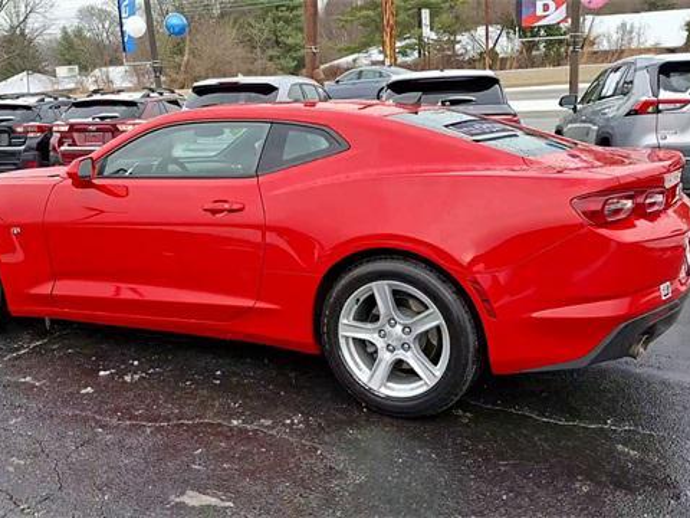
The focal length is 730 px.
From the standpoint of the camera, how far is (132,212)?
384cm

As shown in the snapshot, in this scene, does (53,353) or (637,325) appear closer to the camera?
(637,325)

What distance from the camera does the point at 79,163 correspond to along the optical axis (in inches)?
159

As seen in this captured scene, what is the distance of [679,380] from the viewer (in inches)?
147

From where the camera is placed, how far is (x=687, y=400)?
350 cm

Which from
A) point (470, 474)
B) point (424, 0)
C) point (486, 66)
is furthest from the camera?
point (424, 0)

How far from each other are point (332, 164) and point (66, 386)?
1.82 meters

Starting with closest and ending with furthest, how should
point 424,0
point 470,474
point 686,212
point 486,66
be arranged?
1. point 470,474
2. point 686,212
3. point 486,66
4. point 424,0

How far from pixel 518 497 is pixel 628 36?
41654mm

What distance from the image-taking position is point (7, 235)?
426 cm

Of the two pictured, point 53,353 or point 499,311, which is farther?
point 53,353

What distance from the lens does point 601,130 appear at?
7549mm

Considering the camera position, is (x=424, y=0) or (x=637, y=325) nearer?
(x=637, y=325)

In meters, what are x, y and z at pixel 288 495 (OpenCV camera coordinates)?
(-0.21, 0.89, 2.73)

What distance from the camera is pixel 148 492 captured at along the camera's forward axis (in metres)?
2.75

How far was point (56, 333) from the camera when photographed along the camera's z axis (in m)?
4.61

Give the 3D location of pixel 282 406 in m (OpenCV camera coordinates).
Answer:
(-0.30, 0.71, 3.48)

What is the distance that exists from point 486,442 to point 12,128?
10.9 metres

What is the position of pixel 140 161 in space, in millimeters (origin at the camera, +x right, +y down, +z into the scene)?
(-1152, -546, 4041)

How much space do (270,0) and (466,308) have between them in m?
49.4

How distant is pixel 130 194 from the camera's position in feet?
12.7

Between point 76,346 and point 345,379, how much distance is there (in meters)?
1.88

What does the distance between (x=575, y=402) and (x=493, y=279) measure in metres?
0.89
